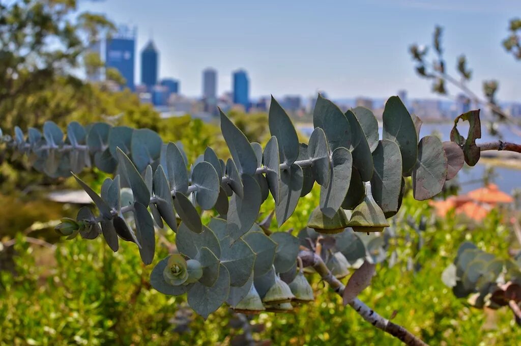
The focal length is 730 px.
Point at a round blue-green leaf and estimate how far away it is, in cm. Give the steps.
Pixel: (401, 131)
Edge pixels: (391, 96), (409, 173)
Apparent span = sqrt((409 - 391)**2 + (173 - 96)**2) = 79 px
Real span ~ 6.0 cm
Depth = focal length * real span / apparent span = 730 * 6.0 / 79 = 55.4 cm
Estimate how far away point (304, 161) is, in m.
0.560
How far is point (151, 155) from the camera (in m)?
0.633
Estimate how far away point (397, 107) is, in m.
0.562
